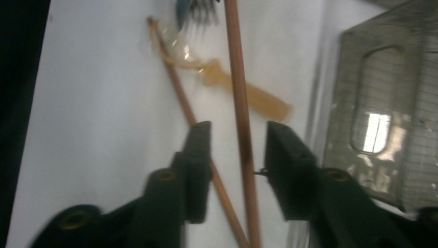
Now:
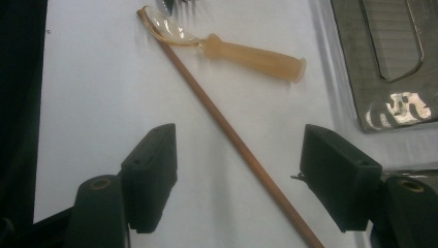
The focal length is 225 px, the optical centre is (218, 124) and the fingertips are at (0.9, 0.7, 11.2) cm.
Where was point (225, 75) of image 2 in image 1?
[218, 102]
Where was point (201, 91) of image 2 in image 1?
[191, 114]
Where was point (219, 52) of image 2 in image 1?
[217, 81]
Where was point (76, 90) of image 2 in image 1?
[71, 87]
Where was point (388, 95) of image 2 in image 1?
[352, 161]
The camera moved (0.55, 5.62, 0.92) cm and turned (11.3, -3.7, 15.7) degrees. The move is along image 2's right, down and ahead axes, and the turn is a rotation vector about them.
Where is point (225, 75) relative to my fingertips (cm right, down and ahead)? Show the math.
Match in image 1: (218, 102)
Lens distortion: small
With the camera's turn undone = (218, 102) rotated by (-11.3, 3.7, -15.7) degrees = (233, 145)
Disparity in y = 145 - 75 = 70 px
Pixels from centre = 145 - 124 = 21 px
Depth = (focal length * move down - pixels from centre * move ahead) / disparity = (225 * 5.62 - 21 * 0.92) / 70 = (1264.5 - 19.32) / 70 = 1245.18 / 70 = 17.8 cm
Right of the camera = (x - centre x) * depth / focal length = (225 - 218) * 17.8 / 225 = 0.6 cm
Down from the camera = (y - centre y) * depth / focal length = (75 - 124) * 17.8 / 225 = -3.9 cm
From the fingertips = (right, down, depth) - fingertips = (0.6, -3.9, 17.8) - (0.9, 0.7, 11.2) = (-0.3, -4.6, 6.6) cm
Between the fingers? no
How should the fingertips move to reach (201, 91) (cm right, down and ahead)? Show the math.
Match in image 1: (191, 114)
Lens distortion: small
With the camera's turn undone = (191, 114) rotated by (-11.3, 3.7, -15.7) degrees = (210, 164)
Disparity in y = 164 - 91 = 73 px
Pixels from centre = 164 - 124 = 40 px
Depth = (focal length * move down - pixels from centre * move ahead) / disparity = (225 * 5.62 - 40 * 0.92) / 73 = (1264.5 - 36.8) / 73 = 1227.7 / 73 = 16.8 cm
Right of the camera = (x - centre x) * depth / focal length = (201 - 218) * 16.8 / 225 = -1.3 cm
Down from the camera = (y - centre y) * depth / focal length = (91 - 124) * 16.8 / 225 = -2.5 cm
From the fingertips = (right, down, depth) - fingertips = (-1.3, -2.5, 16.8) - (0.9, 0.7, 11.2) = (-2.2, -3.2, 5.6) cm
Between the fingers? no
